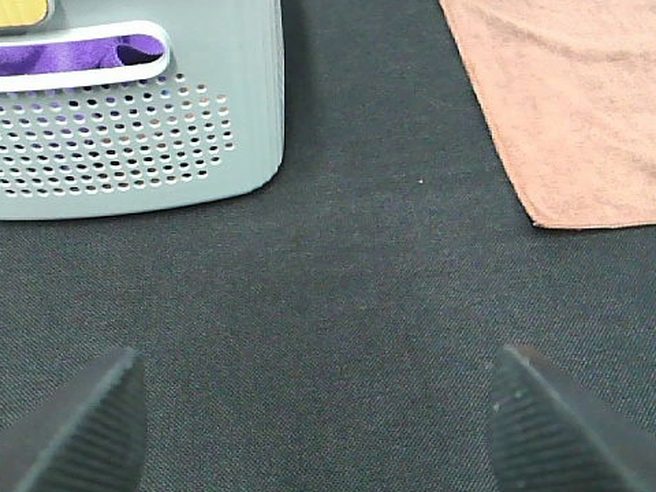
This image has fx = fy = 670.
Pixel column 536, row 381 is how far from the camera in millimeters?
103 mm or so.
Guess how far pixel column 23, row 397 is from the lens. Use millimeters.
That's 384 mm.
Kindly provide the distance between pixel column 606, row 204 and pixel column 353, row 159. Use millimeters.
Just about 179 mm.
